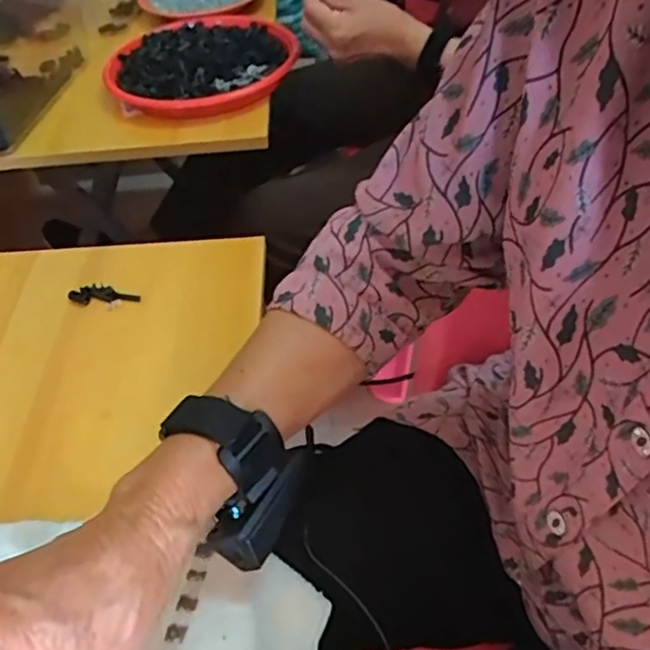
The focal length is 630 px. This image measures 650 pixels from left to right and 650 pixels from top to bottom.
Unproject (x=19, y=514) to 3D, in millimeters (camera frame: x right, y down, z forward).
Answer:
(-195, 121, 386)

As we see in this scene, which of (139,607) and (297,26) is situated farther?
(297,26)

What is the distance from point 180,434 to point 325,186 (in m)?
0.56

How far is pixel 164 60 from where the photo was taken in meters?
0.76

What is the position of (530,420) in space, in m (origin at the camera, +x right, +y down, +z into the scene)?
(0.103, 0.048, 0.321)

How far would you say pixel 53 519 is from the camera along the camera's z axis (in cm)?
38.3

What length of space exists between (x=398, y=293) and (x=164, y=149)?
44.9cm

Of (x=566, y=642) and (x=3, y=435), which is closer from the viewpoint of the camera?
(x=566, y=642)

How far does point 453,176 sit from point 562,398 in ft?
0.40

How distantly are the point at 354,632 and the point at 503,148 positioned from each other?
0.34 m

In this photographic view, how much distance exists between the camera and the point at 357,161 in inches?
32.63

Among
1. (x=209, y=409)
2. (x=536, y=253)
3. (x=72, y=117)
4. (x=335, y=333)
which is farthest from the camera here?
(x=72, y=117)

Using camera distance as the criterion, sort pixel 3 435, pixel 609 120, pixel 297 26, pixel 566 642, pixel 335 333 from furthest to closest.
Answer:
1. pixel 297 26
2. pixel 3 435
3. pixel 566 642
4. pixel 335 333
5. pixel 609 120

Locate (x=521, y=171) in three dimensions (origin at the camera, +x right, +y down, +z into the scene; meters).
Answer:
(0.086, -0.067, 0.282)

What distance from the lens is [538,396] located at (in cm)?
31.1

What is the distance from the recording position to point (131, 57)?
0.78m

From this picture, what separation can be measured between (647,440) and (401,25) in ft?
1.79

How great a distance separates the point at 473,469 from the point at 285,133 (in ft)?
2.11

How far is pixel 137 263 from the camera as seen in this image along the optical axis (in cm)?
55.0

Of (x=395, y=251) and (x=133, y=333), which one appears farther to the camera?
(x=133, y=333)

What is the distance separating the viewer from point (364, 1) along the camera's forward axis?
67.9 centimetres

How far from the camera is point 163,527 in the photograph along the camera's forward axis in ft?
0.89

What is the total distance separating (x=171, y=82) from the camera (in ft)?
2.42
